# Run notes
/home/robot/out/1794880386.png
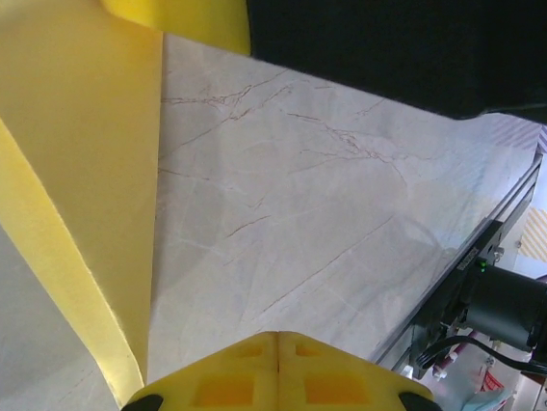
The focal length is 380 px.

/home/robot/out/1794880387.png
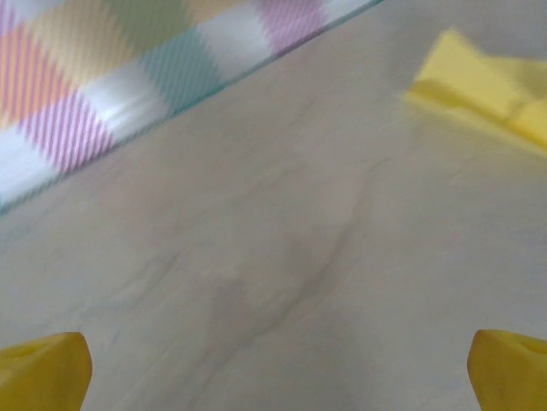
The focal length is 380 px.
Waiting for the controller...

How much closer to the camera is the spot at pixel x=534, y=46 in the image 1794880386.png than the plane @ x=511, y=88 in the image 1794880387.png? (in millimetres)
239mm
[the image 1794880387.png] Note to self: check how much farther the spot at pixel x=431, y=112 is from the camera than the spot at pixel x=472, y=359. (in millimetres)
265mm
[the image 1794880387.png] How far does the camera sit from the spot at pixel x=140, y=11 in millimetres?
460mm
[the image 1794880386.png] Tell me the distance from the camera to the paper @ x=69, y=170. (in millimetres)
75mm
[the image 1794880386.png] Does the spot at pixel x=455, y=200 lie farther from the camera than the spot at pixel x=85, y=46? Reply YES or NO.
YES
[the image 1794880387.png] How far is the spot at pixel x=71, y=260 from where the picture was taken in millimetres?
389mm
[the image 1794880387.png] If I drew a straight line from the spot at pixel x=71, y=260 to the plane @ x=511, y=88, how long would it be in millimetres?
432mm
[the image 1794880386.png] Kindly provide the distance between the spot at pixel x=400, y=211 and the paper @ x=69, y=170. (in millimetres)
175mm
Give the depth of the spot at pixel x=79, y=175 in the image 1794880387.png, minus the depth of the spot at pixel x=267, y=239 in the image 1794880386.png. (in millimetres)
366mm
